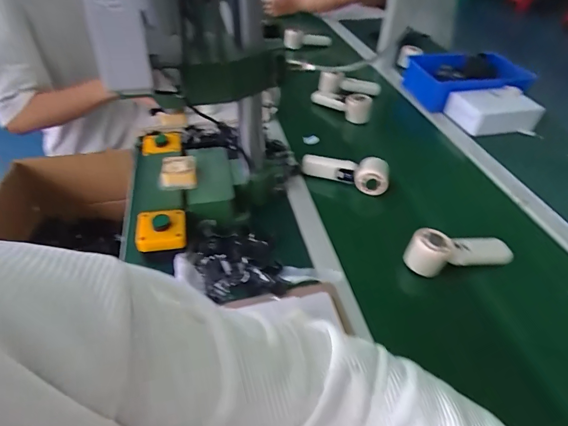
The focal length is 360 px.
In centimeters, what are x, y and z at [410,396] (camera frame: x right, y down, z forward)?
(9.1, 13.3, 25.8)

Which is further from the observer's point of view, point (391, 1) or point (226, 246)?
point (391, 1)

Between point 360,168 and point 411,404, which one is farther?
point 360,168

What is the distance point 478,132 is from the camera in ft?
2.815

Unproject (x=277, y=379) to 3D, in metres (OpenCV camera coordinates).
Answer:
(-0.004, 0.103, 0.221)

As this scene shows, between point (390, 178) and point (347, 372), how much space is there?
1.716 feet

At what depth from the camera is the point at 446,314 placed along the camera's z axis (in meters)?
0.532

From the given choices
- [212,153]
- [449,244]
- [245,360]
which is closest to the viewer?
[245,360]

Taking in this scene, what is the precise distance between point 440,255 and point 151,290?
0.461 meters

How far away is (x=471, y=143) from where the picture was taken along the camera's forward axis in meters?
0.860

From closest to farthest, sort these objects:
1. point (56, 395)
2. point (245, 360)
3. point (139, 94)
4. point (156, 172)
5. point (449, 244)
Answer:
point (56, 395) < point (245, 360) < point (139, 94) < point (449, 244) < point (156, 172)

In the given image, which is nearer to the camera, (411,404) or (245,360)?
(245,360)

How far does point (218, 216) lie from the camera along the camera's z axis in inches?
23.92

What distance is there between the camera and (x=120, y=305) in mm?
176

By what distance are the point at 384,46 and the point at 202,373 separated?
1.162 meters

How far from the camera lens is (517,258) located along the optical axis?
0.589 meters

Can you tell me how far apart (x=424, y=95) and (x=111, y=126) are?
2.736ft

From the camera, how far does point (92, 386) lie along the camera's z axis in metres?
0.157

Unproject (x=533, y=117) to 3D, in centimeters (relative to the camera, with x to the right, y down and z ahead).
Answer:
(61.5, -23.4, 88.1)

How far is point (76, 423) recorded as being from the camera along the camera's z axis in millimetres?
152

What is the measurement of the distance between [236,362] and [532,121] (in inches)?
38.92

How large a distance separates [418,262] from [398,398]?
0.328 metres

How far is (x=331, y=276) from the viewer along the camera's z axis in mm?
545
